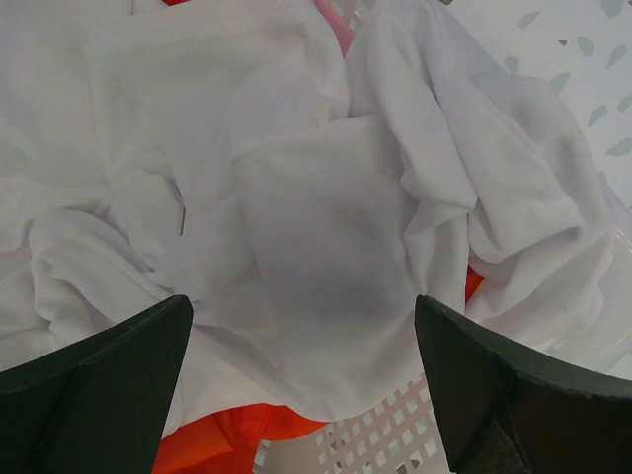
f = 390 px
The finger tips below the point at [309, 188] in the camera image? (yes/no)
Yes.
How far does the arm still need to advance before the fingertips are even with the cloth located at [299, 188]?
The cloth located at [299, 188] is 3.0 cm ahead.
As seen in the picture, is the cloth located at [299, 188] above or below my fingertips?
In the picture, the cloth located at [299, 188] is above the fingertips.
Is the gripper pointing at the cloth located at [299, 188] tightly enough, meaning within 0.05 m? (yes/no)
Yes
